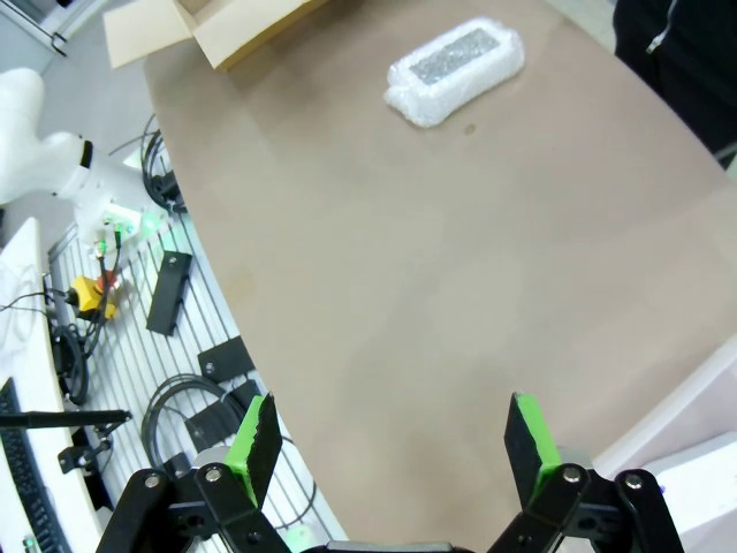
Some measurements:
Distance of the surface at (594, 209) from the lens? About 0.398 m.
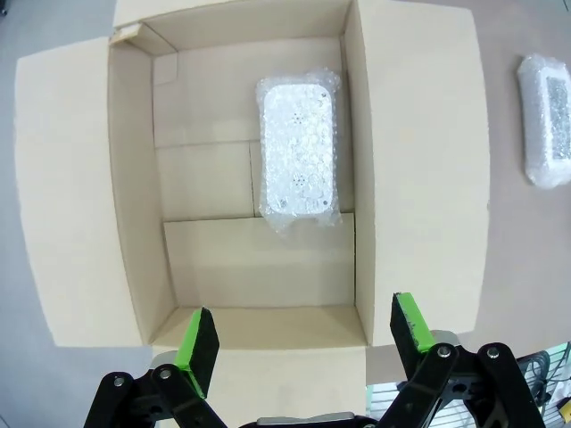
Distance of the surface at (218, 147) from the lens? About 0.384 m.
